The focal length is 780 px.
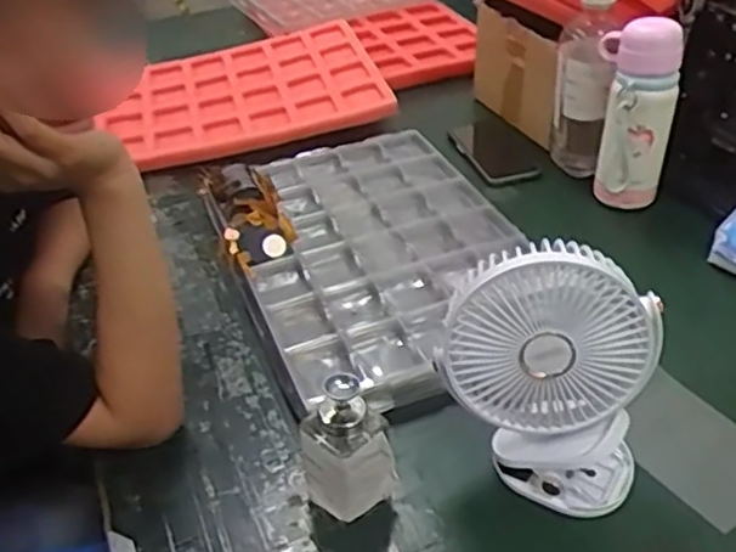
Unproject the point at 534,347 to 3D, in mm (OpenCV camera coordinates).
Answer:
(120, 51, 559)

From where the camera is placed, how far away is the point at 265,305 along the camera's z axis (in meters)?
0.79

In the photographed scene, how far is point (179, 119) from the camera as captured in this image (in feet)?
3.77

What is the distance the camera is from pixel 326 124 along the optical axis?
110.5cm

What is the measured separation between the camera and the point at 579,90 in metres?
0.93

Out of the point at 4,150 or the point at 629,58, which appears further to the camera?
the point at 629,58

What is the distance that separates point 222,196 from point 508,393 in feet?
1.54

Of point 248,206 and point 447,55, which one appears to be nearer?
point 248,206

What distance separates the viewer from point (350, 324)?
2.571ft

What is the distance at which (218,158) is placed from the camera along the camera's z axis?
1.07 m

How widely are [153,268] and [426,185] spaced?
16.19 inches

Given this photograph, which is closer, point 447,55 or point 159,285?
point 159,285

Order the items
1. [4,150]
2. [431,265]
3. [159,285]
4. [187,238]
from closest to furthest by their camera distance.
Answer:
1. [4,150]
2. [159,285]
3. [431,265]
4. [187,238]

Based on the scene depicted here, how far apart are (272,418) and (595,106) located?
544 millimetres

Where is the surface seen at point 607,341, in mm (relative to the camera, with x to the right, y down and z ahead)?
(174, 47, 564)

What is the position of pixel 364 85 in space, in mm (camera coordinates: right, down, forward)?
(-5, -284, 1162)

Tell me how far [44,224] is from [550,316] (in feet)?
1.69

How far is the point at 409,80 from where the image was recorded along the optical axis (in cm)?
126.0

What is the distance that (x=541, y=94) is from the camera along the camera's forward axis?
1.13 metres

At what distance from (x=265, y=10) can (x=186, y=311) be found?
86.7 centimetres

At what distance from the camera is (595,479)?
632 mm

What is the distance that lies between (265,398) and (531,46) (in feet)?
2.12

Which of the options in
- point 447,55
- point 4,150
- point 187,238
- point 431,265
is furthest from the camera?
point 447,55
